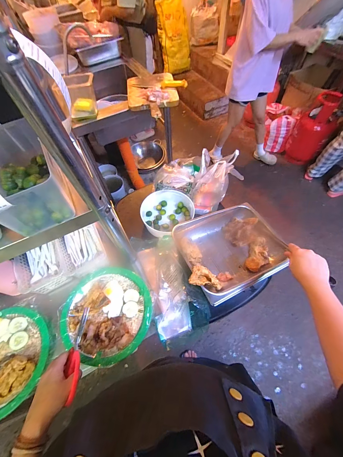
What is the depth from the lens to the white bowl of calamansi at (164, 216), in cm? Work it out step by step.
Edge pixels: (146, 228), (189, 197)
Physical size parallel to the image plane: about 21.6 cm
Apparent size = sqrt((189 - 146)^2 + (228 - 197)^2) = 53 px
Focal length: about 200 px
Depth = focal length * physical size / apparent size = 200 * 21.6 / 53 = 81.5 cm
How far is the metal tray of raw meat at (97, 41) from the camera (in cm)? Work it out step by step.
Edge pixels: (67, 44), (120, 44)
Physical size parallel to the image plane: about 34.0 cm
Apparent size = 120 - 67 = 53 px
Depth = focal length * physical size / apparent size = 200 * 34.0 / 53 = 128.3 cm
